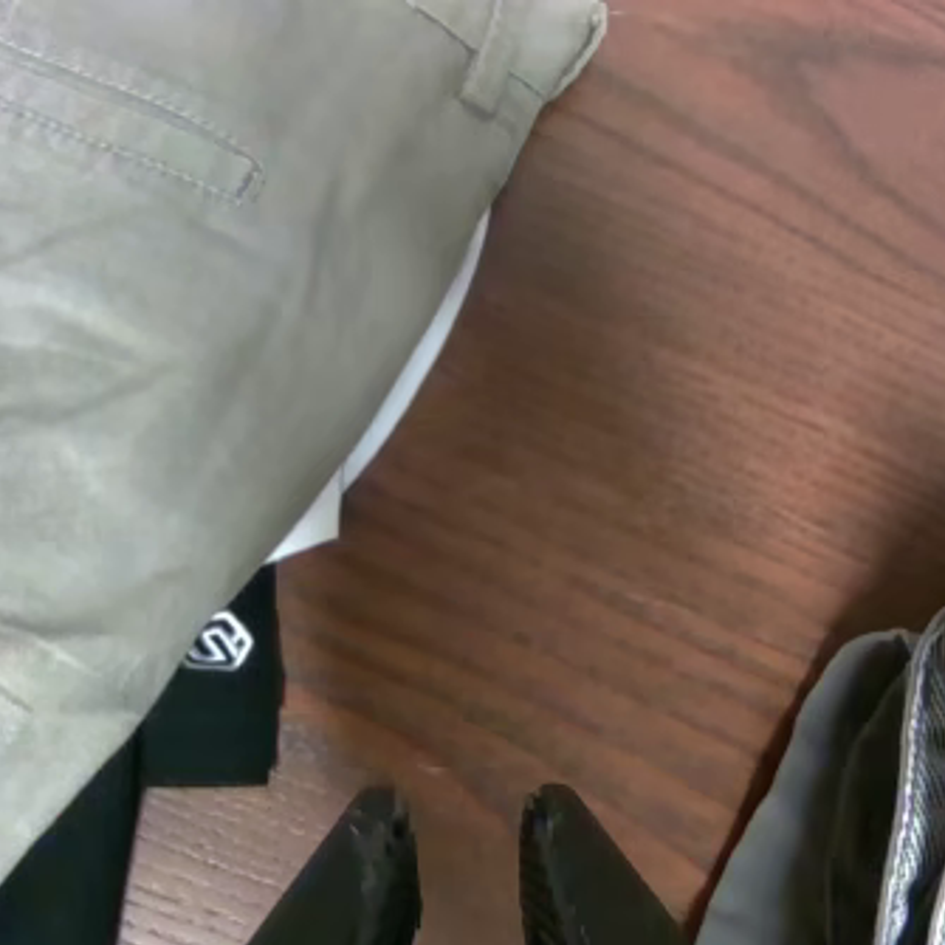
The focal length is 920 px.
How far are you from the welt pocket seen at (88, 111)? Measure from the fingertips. approx. 0.191 meters
